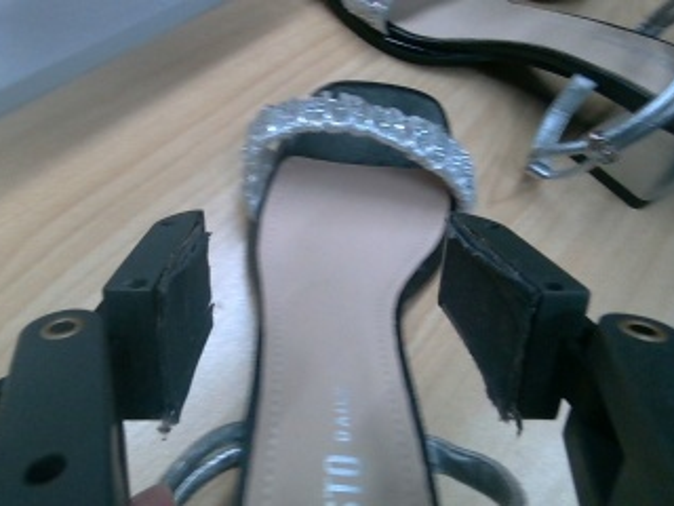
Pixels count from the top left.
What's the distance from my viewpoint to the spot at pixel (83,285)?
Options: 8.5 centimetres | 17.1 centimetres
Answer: 17.1 centimetres
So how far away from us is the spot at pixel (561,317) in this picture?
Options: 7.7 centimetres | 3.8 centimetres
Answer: 7.7 centimetres
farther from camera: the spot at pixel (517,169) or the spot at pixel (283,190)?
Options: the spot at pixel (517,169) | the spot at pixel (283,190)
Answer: the spot at pixel (517,169)
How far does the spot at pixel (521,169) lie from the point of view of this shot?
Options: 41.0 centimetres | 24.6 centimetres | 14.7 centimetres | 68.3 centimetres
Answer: 24.6 centimetres
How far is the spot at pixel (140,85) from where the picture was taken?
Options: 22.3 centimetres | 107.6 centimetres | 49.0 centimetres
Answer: 22.3 centimetres
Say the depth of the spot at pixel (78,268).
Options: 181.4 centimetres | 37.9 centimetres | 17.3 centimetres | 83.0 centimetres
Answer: 17.3 centimetres
